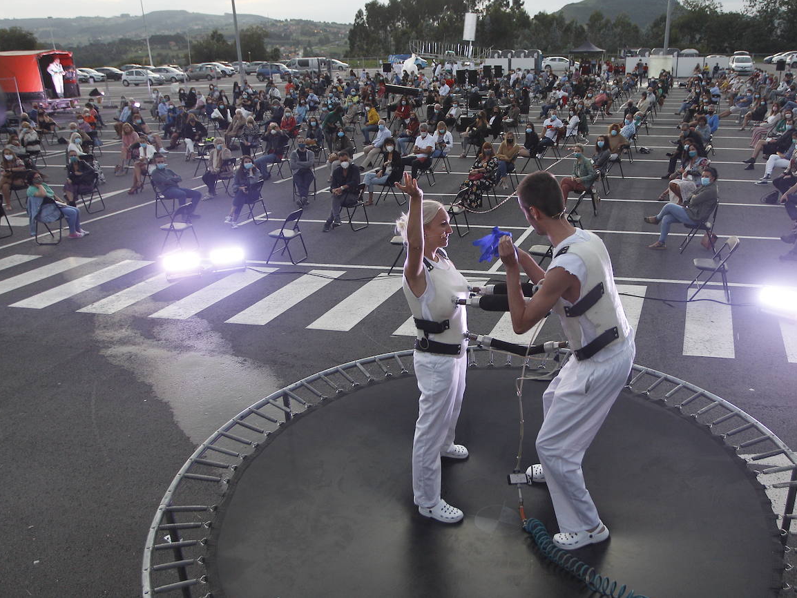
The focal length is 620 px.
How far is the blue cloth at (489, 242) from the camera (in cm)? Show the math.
Endpoints: (479, 257), (511, 236)
True size ≈ 28.0 cm
Size in the image = √((511 − 479)² + (257 − 236)²) = 38 px
Distance = focal length × true size ÷ size in the image = 620 × 28.0 ÷ 38 = 456.8 cm
